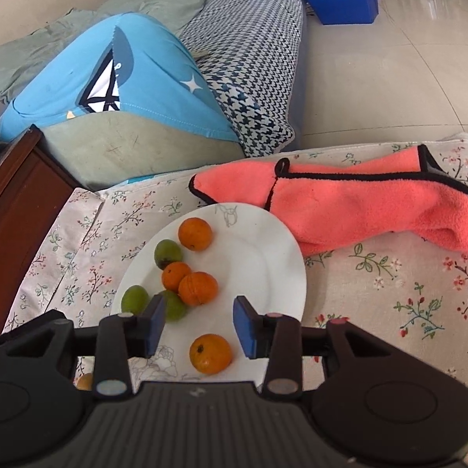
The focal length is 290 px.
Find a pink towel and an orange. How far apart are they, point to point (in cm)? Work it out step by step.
Pink towel: at (331, 208), depth ≈ 21.4 cm
Orange: at (210, 351), depth ≈ 19.5 cm
Offset across the image ≈ 14.3 cm
Depth offset = 21.4 - 19.5 = 1.9 cm
Straight-line distance = √(offset across the image² + depth offset²) = √(14.3² + 1.9²) = 14.4 cm
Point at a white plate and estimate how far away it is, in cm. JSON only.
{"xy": [253, 257], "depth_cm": 24.9}
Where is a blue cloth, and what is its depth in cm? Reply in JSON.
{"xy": [127, 63], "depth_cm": 28.8}
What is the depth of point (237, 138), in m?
0.395
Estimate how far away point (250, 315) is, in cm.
10.2
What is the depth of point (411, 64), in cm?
71.8
